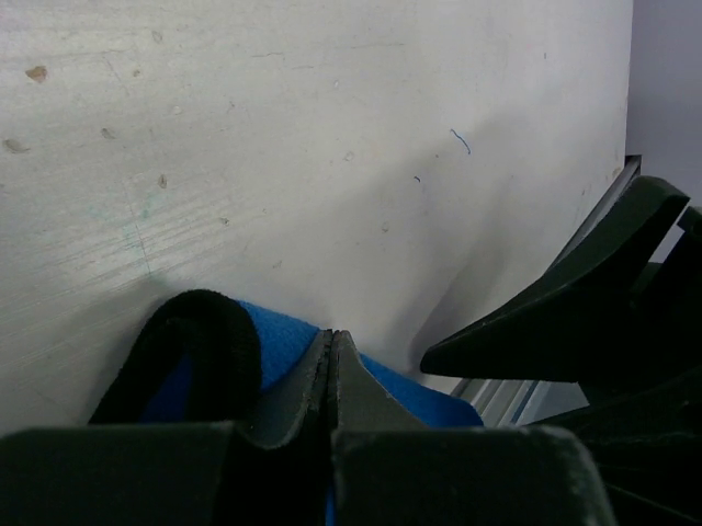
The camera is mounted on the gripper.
(1) How much farther from the camera is the spot at (612, 77) than the spot at (524, 248)? I need it in cm. Roughly is fine. Digits only.
Solution: 14
(2) Which would the camera see as farther away: the spot at (122, 38) or the spot at (273, 169)?
Solution: spot at (273, 169)
(3) Where along the depth axis is the spot at (35, 48), counting from the camera? I need it in cm. Roughly is fine. Digits only.
Solution: 8
(4) Using depth, how far is the spot at (612, 77) from the spot at (524, 248)? I need it in cm. Roughly is fine. Digits only.
Solution: 28
(5) From where the camera stands, is the spot at (517, 32) or the spot at (453, 163) closer?
Solution: spot at (453, 163)
(6) How much is the distance from the spot at (122, 38) to the spot at (35, 48)? I need it in cm. Roughly is fine. Digits only.
Solution: 2
(7) Calculate the distance from the spot at (453, 163) to the spot at (273, 169). I need it in cm. Roughly is fine. Digits only.
Solution: 11
